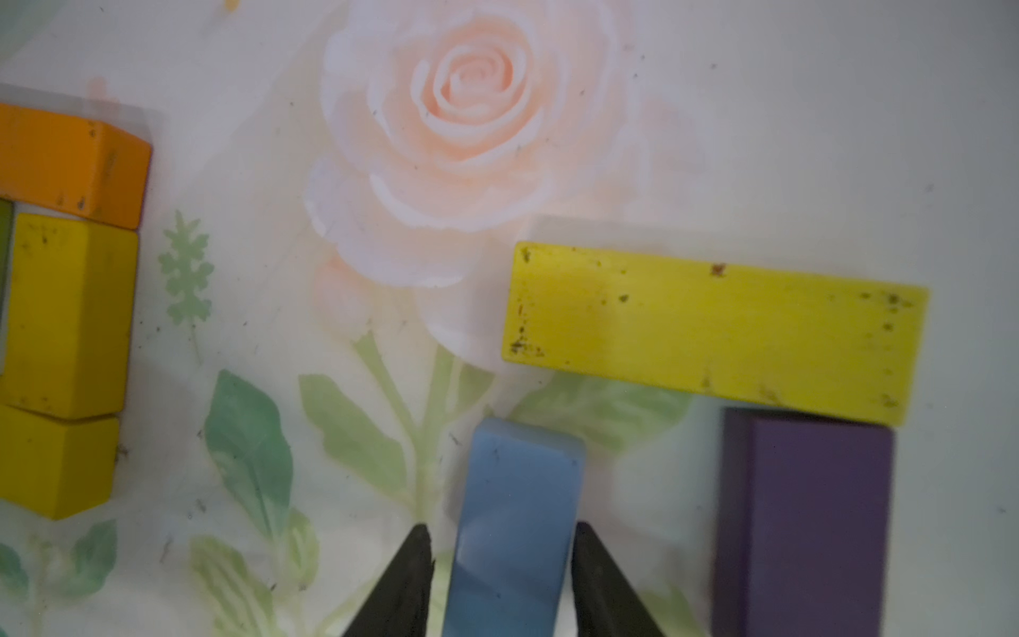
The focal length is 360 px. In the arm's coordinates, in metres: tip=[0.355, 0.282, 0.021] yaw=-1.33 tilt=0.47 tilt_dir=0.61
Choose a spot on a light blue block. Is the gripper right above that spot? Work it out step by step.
Light blue block: pixel (518, 484)
Going straight down, the gripper lands at: (502, 534)
Gap right in the image ≈ 0.005 m
Gap up in the image ≈ 0.016 m
Image right, in the arm's axes = (cos(yaw), sin(yaw)) = (cos(-1.33), sin(-1.33)) = (0.238, -0.971)
Image up, in the arm's axes = (-sin(yaw), cos(yaw)) = (0.971, 0.238)
Move = gap right × image right + gap up × image up = 0.005 × (0.238, -0.971) + 0.016 × (0.971, 0.238) = (0.017, -0.001) m
Target = tip + move = (0.355, 0.282) + (0.017, -0.001) = (0.372, 0.281) m
Distance to move = √(0.017² + (-0.001)²) = 0.017 m
Lined up (within 0.02 m)? 0.017 < 0.02, so yes
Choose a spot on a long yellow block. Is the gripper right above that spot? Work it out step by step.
Long yellow block: pixel (712, 325)
Going straight down, the gripper lands at: (502, 534)
Gap right in the image ≈ 0.049 m
Gap up in the image ≈ 0.053 m
Image right, in the arm's axes = (cos(yaw), sin(yaw)) = (cos(-1.33), sin(-1.33)) = (0.238, -0.971)
Image up, in the arm's axes = (-sin(yaw), cos(yaw)) = (0.971, 0.238)
Move = gap right × image right + gap up × image up = 0.049 × (0.238, -0.971) + 0.053 × (0.971, 0.238) = (0.063, -0.035) m
Target = tip + move = (0.355, 0.282) + (0.063, -0.035) = (0.418, 0.247) m
Distance to move = √(0.063² + (-0.035)²) = 0.072 m
Lined up (within 0.02 m)? 0.072 ≥ 0.02, so no
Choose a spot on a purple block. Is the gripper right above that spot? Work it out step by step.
Purple block: pixel (810, 524)
Going straight down, the gripper lands at: (502, 534)
Gap right in the image ≈ 0.071 m
Gap up in the image ≈ 0.011 m
Image right, in the arm's axes = (cos(yaw), sin(yaw)) = (cos(-1.33), sin(-1.33)) = (0.238, -0.971)
Image up, in the arm's axes = (-sin(yaw), cos(yaw)) = (0.971, 0.238)
Move = gap right × image right + gap up × image up = 0.071 × (0.238, -0.971) + 0.011 × (0.971, 0.238) = (0.028, -0.066) m
Target = tip + move = (0.355, 0.282) + (0.028, -0.066) = (0.383, 0.216) m
Distance to move = √(0.028² + (-0.066)²) = 0.072 m
Lined up (within 0.02 m)? 0.072 ≥ 0.02, so no
